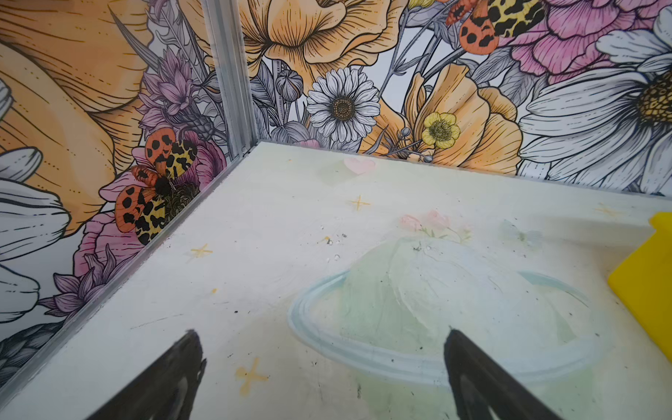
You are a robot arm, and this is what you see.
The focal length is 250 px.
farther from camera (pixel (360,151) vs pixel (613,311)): pixel (360,151)
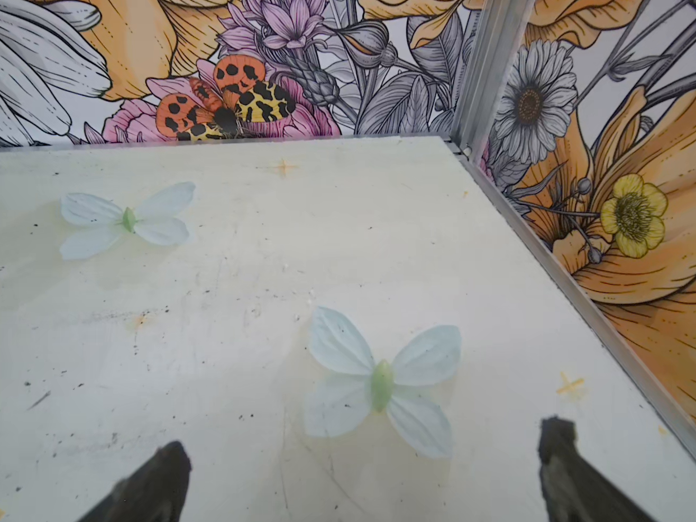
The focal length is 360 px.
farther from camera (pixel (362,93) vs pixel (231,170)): pixel (362,93)
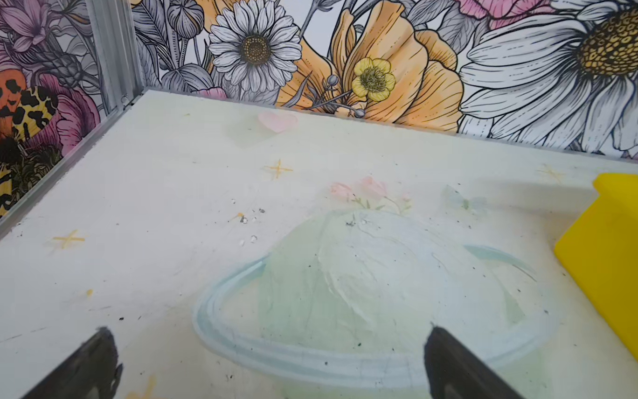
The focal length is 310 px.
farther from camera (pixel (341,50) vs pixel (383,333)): pixel (341,50)
